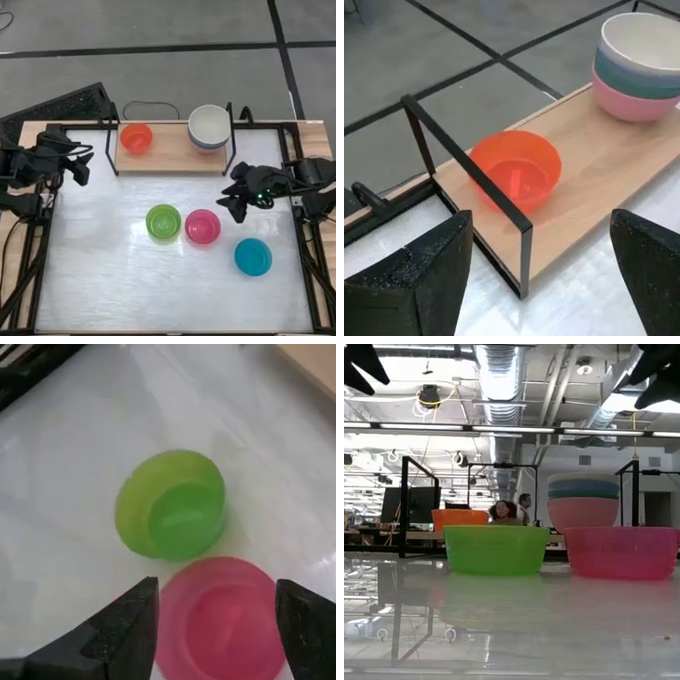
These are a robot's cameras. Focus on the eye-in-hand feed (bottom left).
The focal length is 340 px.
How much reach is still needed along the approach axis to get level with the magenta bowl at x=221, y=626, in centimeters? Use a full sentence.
To be level with the magenta bowl at x=221, y=626, the gripper must still advance 17.4 centimeters.
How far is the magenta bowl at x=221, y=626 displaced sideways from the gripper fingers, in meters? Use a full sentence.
The sideways correction needed to align the end effector with the magenta bowl at x=221, y=626 is 0.023 meters right.
